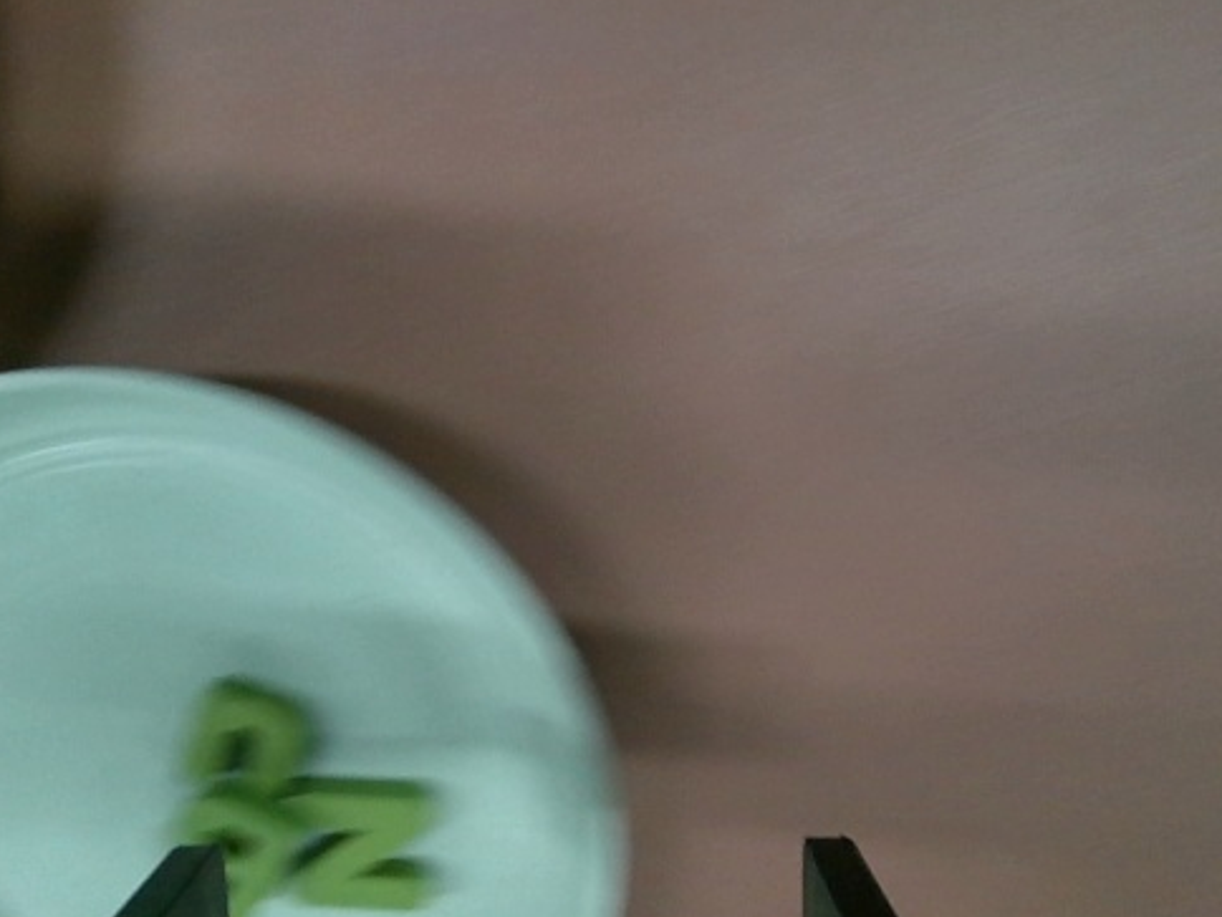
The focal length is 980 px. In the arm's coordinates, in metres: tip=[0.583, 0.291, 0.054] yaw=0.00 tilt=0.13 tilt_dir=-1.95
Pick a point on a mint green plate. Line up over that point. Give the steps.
Mint green plate: pixel (23, 564)
Where the gripper would land: (539, 725)
Error right in the picture ≈ -0.110 m
Error up in the picture ≈ 0.035 m
Picture right, in the arm's axes = (cos(yaw), sin(yaw)) = (cos(0.00), sin(0.00)) = (1.000, 0.000)
Picture up, in the arm's axes = (-sin(yaw), cos(yaw)) = (0.000, 1.000)
Move = error right * picture right + error up * picture up = -0.110 * (1.000, 0.000) + 0.035 * (0.000, 1.000) = (-0.110, 0.035) m
New position = tip + move = (0.583, 0.291) + (-0.110, 0.035) = (0.473, 0.326) m
Length of the move = sqrt((-0.110)^2 + 0.035^2) = 0.115 m
Already lined up (within 0.02 m)? 0.115 >= 0.02, so no
